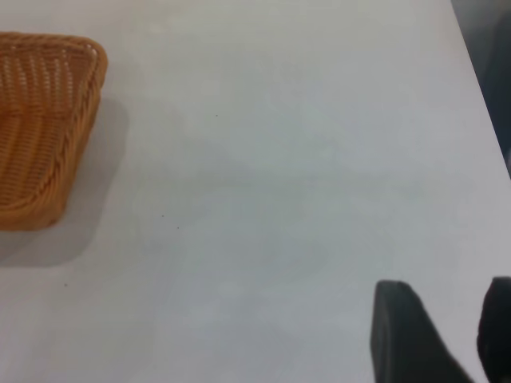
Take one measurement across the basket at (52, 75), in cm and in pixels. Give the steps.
True span ≈ 18.1 cm
Opposite edges: (53, 35), (53, 222)
Apparent span = 222 - 35 = 187 px
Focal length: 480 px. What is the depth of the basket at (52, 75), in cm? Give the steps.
Depth = focal length × true span / apparent span = 480 × 18.1 / 187 = 46.5 cm
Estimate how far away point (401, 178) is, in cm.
50.9
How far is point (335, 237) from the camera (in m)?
0.470
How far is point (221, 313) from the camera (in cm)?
42.7
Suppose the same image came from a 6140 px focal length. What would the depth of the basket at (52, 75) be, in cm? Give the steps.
Depth = focal length × true span / apparent span = 6140 × 18.1 / 187 = 594.3 cm
